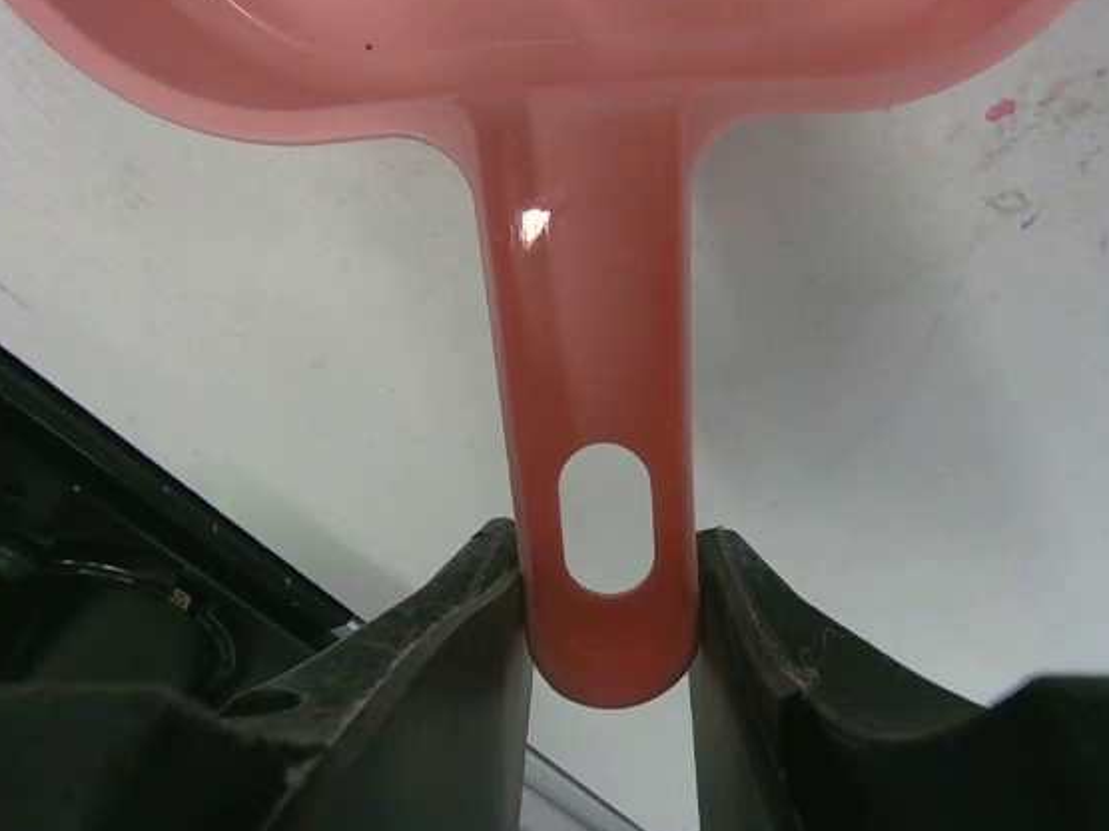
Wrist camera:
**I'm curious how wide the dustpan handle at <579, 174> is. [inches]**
1.0

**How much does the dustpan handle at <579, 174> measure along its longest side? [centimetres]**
8.6

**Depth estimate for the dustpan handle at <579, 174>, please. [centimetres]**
10.9

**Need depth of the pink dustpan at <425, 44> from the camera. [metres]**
0.127

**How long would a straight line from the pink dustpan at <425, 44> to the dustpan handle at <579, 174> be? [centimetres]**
3.9

